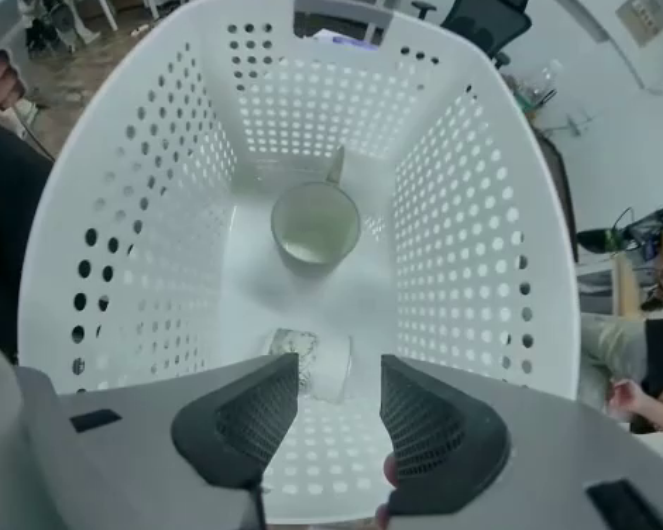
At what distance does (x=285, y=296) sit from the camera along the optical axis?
0.839ft

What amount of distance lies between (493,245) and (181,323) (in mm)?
262

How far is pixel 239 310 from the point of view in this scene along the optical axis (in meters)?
0.246

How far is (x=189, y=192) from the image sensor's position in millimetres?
166

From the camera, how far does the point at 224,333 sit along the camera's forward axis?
0.241 metres

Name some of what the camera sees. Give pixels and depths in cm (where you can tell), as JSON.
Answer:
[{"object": "basket", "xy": [469, 219], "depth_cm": 15.2}, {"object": "small clear glass", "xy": [311, 358]}, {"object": "handled cup", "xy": [316, 227]}]

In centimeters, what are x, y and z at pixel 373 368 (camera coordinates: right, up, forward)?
(5.2, -13.1, 25.3)

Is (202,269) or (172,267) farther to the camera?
(202,269)

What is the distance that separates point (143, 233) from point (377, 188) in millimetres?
234

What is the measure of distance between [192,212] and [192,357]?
5.62 inches

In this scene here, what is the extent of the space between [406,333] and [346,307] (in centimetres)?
7.8

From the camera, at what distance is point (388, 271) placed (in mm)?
271

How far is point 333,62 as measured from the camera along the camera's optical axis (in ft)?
0.496

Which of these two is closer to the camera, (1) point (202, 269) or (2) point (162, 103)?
(2) point (162, 103)

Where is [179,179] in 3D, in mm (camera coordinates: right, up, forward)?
(-126, 70, 148)

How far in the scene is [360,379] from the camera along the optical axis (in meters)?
0.249

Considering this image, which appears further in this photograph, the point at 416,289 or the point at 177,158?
the point at 416,289

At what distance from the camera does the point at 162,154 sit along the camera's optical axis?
12.1 centimetres
